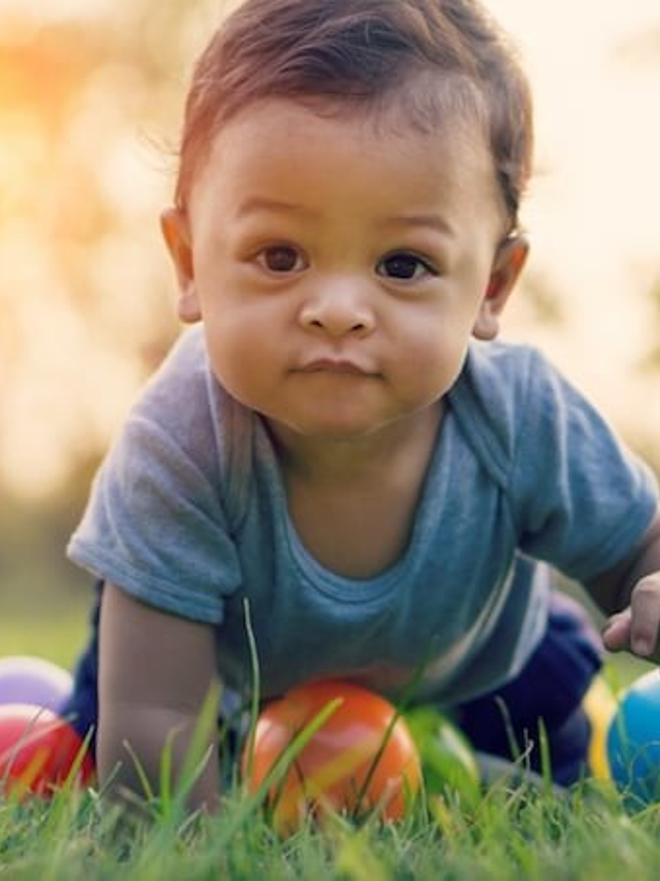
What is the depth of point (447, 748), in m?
2.490
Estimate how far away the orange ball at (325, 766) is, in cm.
225.4
